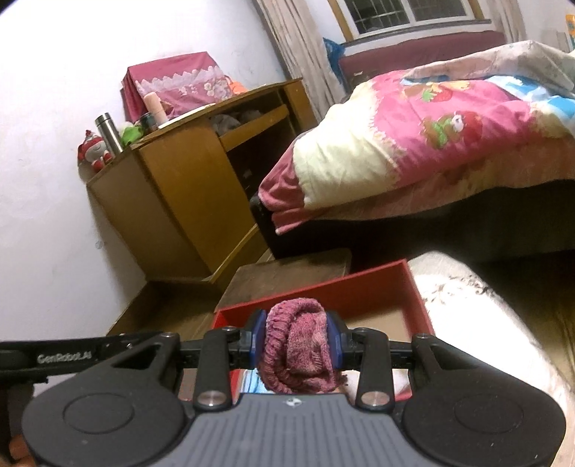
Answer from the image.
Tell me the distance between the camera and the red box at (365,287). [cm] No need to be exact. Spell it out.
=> Thirty-six centimetres.
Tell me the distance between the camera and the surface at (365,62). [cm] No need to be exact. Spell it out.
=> Two hundred twenty-two centimetres.
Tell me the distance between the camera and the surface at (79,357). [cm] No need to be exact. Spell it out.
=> Ten centimetres.
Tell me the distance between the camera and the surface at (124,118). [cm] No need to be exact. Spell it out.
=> One hundred nine centimetres.
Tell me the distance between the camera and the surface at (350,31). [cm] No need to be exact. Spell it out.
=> Two hundred twenty-seven centimetres.
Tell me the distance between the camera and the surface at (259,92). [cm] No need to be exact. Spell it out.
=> One hundred twenty-one centimetres.
